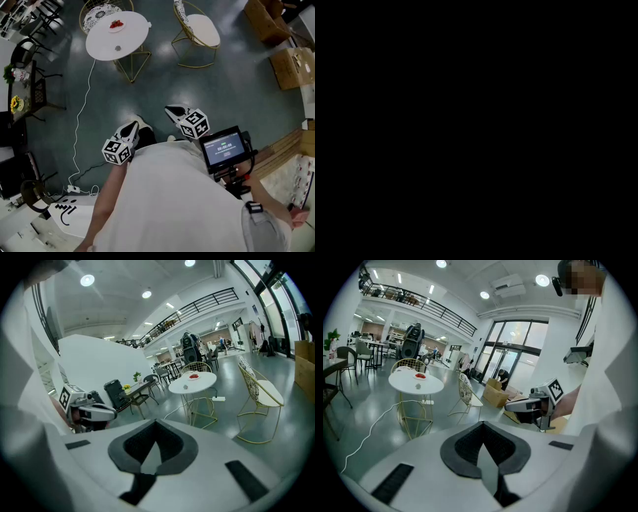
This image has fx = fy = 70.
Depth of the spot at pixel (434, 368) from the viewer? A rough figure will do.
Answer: Roughly 3.8m from the viewpoint.
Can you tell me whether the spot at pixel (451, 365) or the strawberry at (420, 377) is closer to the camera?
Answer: The strawberry at (420, 377) is closer to the camera.
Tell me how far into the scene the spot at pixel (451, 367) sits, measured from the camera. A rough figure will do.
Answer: It's about 5.2m away.
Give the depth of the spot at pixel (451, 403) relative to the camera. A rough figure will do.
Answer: Close to 1.6m.
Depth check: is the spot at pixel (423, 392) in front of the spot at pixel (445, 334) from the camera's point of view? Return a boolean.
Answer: true
